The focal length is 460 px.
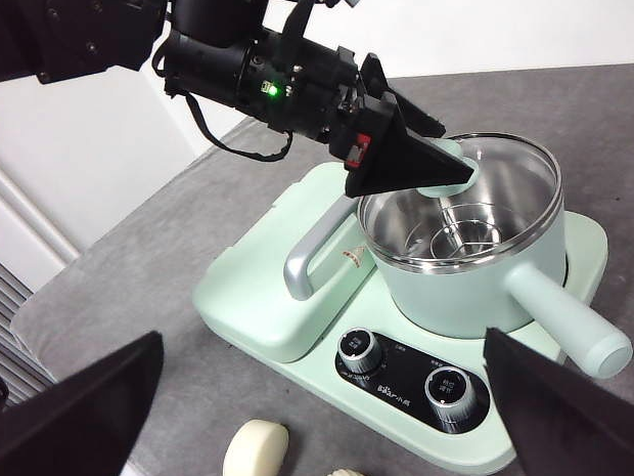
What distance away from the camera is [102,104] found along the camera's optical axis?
4.812 ft

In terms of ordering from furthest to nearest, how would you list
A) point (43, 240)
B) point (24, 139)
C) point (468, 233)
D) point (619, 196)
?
1. point (43, 240)
2. point (24, 139)
3. point (619, 196)
4. point (468, 233)

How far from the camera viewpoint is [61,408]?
84 mm

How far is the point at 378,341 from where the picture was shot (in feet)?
1.302

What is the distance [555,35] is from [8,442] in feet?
2.641

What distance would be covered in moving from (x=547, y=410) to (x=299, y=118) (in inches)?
9.54

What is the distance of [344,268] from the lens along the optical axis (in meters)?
0.441

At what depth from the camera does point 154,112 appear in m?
1.599

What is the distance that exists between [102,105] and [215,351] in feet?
3.945

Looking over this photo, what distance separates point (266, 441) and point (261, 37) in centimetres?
31.9

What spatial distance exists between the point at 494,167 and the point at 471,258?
0.376 feet

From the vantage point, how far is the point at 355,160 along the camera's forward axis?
30.2 centimetres

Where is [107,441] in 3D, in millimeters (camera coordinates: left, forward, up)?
(44, 98, -43)

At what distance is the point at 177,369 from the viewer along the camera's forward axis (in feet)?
1.831

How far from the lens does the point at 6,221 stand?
1335 millimetres

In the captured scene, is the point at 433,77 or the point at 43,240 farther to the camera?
the point at 43,240

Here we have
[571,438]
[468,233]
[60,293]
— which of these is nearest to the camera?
[571,438]

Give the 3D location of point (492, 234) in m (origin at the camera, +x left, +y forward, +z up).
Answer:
(-0.144, 0.379, 0.003)

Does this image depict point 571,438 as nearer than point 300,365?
Yes

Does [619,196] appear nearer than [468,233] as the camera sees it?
No

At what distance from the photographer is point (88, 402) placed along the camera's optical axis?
91 millimetres

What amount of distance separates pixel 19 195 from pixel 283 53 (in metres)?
1.358

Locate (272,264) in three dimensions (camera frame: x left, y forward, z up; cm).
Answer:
(4.7, 48.4, -2.8)
